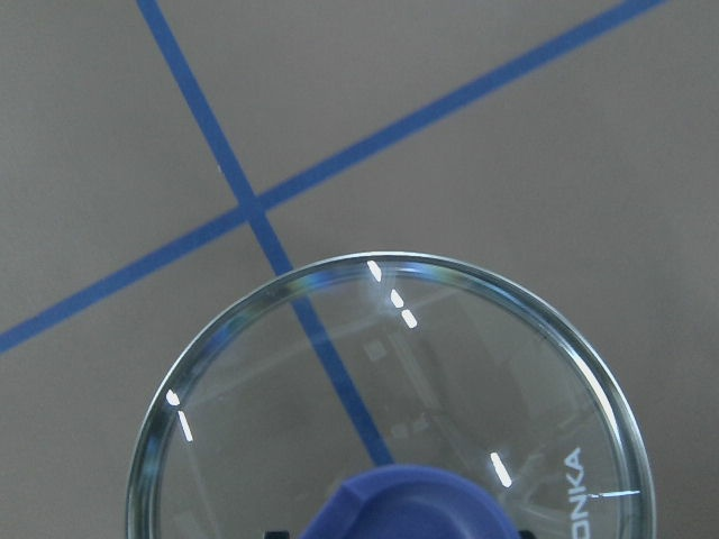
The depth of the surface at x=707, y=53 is 25.6 cm.
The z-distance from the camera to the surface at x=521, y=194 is 26.2 cm.
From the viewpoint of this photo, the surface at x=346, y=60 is 27.1 cm away.
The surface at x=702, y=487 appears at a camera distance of 25.3 cm.
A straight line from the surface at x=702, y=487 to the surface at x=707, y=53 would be 21.4 cm long.
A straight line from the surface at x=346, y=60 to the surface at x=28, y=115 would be 17.7 cm long.
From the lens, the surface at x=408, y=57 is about 26.8 cm away.
